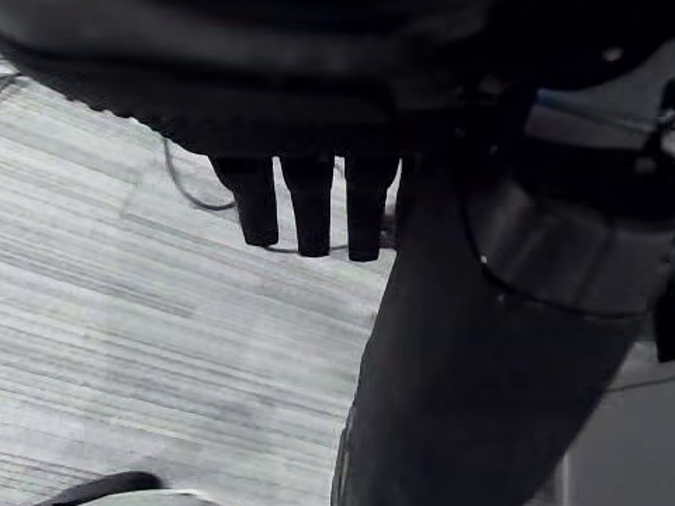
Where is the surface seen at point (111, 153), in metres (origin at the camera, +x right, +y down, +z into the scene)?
(-0.367, -0.159, 0.756)

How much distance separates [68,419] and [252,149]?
62.4cm

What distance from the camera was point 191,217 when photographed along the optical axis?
740 mm

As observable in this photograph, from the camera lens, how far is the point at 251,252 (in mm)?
740

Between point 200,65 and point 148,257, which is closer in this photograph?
point 200,65

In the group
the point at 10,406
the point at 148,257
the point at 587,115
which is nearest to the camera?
the point at 587,115

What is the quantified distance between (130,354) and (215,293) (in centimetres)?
14.6

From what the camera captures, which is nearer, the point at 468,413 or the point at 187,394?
the point at 468,413

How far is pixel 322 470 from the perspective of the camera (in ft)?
1.990

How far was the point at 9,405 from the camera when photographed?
0.553 meters

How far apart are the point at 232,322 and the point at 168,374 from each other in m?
0.116

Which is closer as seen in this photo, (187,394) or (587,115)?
(587,115)

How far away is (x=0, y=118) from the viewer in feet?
2.396

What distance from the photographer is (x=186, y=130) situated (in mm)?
74

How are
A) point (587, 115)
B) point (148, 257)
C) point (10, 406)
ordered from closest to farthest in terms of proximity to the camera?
point (587, 115)
point (10, 406)
point (148, 257)

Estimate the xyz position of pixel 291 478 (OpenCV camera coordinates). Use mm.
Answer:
(-65, 322, 590)

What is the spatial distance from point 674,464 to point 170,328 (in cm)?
61.6

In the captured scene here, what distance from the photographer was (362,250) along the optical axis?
0.169 m

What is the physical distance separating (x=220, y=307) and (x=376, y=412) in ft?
2.080

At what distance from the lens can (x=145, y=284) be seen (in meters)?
0.665

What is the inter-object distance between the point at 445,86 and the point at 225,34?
2.4 cm

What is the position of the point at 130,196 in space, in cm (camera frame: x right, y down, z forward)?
(-32.9, -8.8, 72.9)

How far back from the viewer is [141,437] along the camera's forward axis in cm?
56.7
